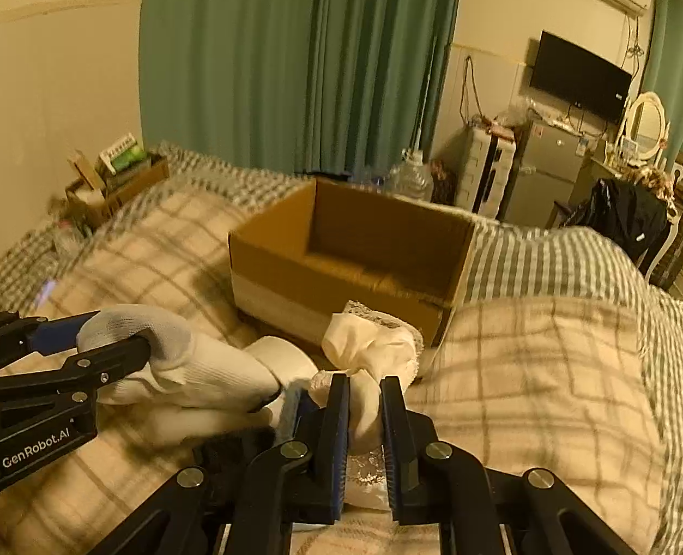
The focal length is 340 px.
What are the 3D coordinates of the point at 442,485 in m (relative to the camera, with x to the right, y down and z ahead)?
(0.021, 0.045, 0.060)

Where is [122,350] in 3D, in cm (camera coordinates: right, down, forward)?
(-11.0, 3.4, 13.8)

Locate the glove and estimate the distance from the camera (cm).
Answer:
(191, 363), 16.8 cm

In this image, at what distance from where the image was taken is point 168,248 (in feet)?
1.23

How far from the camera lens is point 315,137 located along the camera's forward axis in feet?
7.60

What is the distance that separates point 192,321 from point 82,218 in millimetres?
464

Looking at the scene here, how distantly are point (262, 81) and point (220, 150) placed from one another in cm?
50.6

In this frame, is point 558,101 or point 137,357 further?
point 558,101

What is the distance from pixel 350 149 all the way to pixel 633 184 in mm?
1886

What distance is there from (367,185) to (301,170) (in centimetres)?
67.7

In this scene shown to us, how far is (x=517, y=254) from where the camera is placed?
1.411 feet

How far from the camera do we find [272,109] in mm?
1750

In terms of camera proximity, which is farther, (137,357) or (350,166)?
(350,166)

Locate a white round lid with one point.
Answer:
(283, 357)

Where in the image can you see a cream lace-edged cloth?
(370, 347)

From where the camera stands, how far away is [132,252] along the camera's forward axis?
13.90 inches

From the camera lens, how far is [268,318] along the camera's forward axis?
33.7cm

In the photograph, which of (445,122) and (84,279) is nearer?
(84,279)

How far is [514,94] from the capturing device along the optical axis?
177.3cm

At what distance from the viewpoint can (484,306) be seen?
0.38 metres
